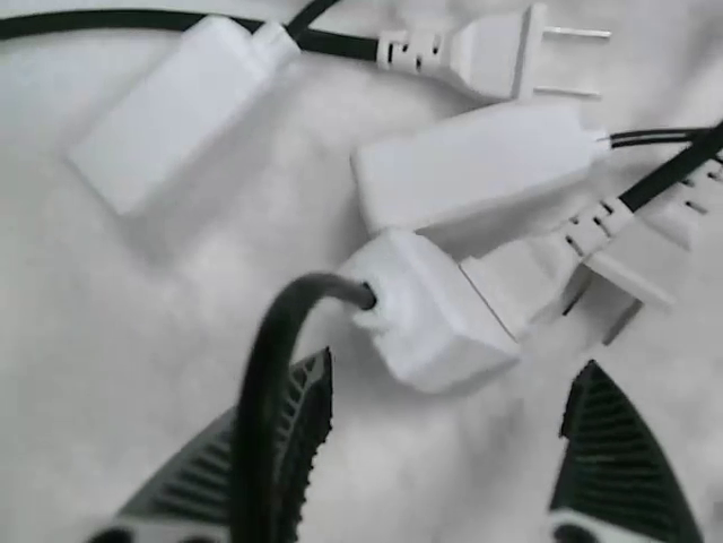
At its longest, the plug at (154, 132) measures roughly 5.2 cm.
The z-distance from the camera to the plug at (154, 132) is 11.4 cm.
